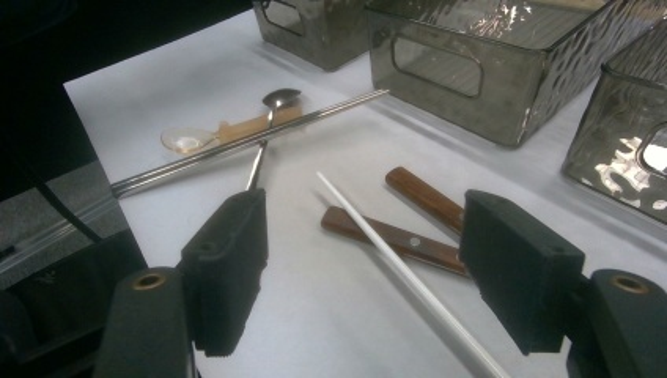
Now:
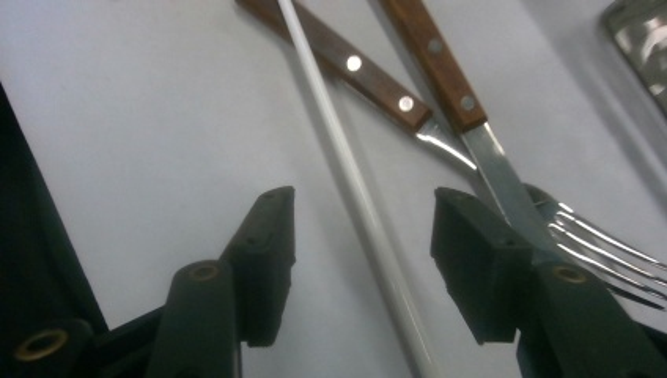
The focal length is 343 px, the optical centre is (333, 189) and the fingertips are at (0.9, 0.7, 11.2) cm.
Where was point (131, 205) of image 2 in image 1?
out of view
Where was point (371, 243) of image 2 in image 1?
out of view
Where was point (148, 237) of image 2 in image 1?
out of view
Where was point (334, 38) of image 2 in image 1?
[396, 230]
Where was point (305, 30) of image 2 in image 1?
[376, 230]
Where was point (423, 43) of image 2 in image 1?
[455, 217]
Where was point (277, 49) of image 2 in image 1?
[358, 249]
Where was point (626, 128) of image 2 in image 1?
[633, 233]
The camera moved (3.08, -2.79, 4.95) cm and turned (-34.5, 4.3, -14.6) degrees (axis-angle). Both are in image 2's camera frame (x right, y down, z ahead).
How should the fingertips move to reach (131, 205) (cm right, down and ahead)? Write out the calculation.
In image 1: out of view, so can't triangulate
Estimated depth ≈ 13.8 cm
Right of the camera = (x − centre x) × depth ÷ focal length = (131 − 333) × 13.8 ÷ 343 = -8.1 cm
Down from the camera = (y − centre y) × depth ÷ focal length = (205 − 189) × 13.8 ÷ 343 = 0.6 cm
From the fingertips = (right, down, depth) − fingertips = (-8.1, 0.6, 13.8) − (0.9, 0.7, 11.2) = (-9.0, -0.1, 2.6) cm
Between the fingers? no
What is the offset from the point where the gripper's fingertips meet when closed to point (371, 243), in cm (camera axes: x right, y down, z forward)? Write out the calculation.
In image 1: out of view, so can't triangulate
Estimated depth ≈ 13.8 cm
Right of the camera = (x − centre x) × depth ÷ focal length = (371 − 333) × 13.8 ÷ 343 = 1.5 cm
Down from the camera = (y − centre y) × depth ÷ focal length = (243 − 189) × 13.8 ÷ 343 = 2.2 cm
From the fingertips = (right, down, depth) − fingertips = (1.5, 2.2, 13.8) − (0.9, 0.7, 11.2) = (0.6, 1.5, 2.6) cm
Between the fingers? no
